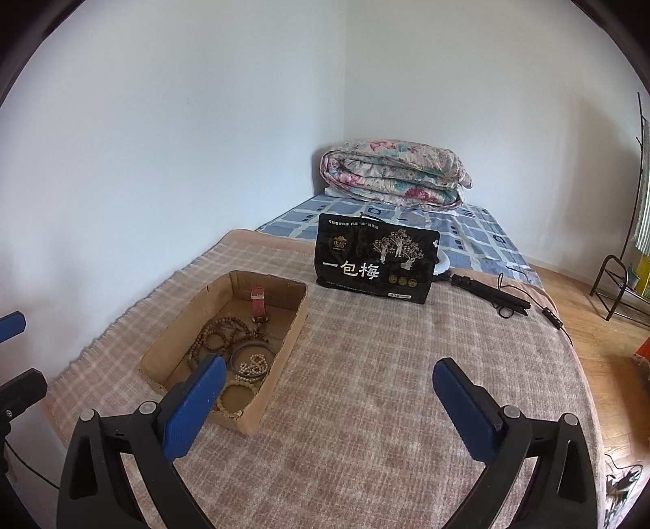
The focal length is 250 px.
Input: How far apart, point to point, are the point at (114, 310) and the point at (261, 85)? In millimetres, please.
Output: 792
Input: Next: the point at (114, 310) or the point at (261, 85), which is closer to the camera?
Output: point at (114, 310)
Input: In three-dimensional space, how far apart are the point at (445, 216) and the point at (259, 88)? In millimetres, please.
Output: 966
